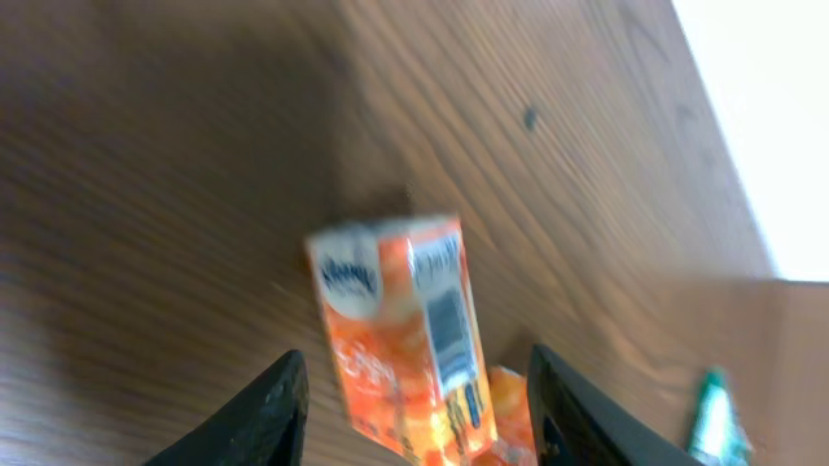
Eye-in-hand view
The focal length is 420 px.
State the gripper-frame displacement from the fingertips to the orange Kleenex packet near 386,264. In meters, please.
0.007 metres left / 0.015 metres up / 0.028 metres forward
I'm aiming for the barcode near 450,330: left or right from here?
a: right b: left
a: right
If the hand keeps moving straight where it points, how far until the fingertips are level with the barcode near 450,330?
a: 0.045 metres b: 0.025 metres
b: 0.025 metres
